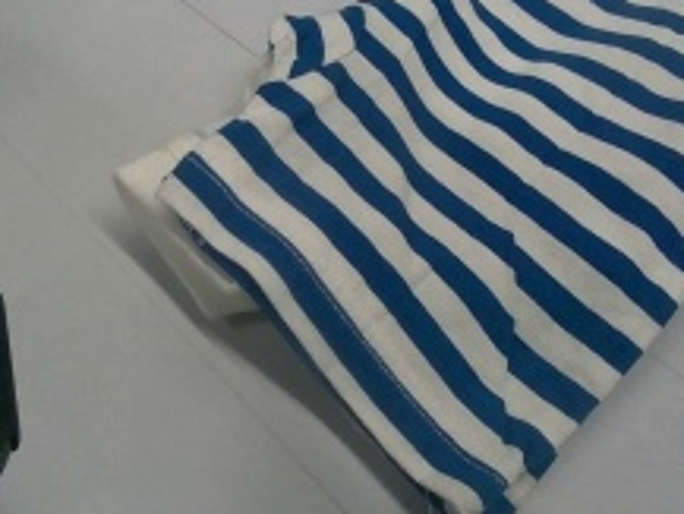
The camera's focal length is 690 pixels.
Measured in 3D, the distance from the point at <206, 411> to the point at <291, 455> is 1.1 inches.
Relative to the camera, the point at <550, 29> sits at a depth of 9.9 inches.
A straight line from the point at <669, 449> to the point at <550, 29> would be 5.8 inches long.
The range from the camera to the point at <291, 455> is 7.2 inches.
